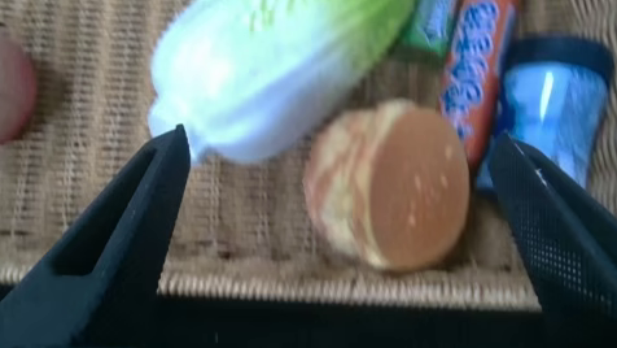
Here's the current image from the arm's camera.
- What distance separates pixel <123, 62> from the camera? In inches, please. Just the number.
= 10.0
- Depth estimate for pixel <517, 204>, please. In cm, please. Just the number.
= 11.0
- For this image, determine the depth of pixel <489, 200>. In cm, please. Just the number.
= 23.4
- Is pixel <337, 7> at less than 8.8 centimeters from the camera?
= No.
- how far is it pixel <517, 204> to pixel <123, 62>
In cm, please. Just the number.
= 23.3
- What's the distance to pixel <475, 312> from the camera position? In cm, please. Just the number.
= 23.3
